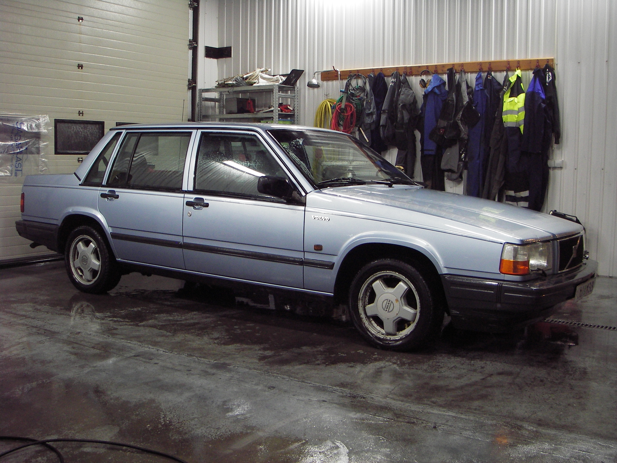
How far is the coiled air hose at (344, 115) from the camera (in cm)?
783.0
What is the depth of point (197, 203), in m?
4.638
